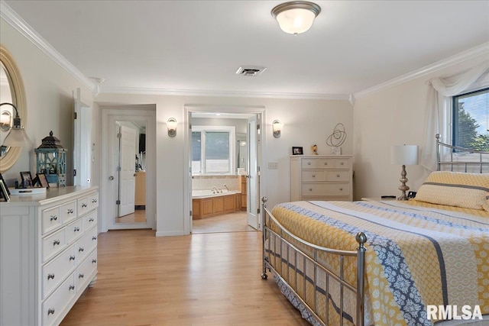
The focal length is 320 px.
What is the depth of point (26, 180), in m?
2.72
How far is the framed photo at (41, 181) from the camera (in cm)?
285.9
